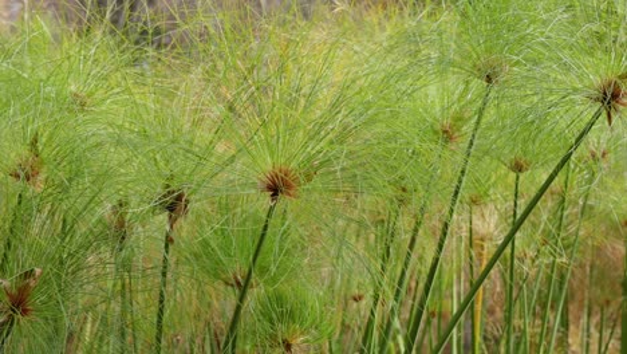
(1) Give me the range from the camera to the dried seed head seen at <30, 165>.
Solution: 2.69 m
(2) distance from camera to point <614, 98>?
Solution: 2.59 m
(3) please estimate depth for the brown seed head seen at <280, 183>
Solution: 2.55 m
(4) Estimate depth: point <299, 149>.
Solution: 2.53 m
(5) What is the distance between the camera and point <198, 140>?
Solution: 2.74 m
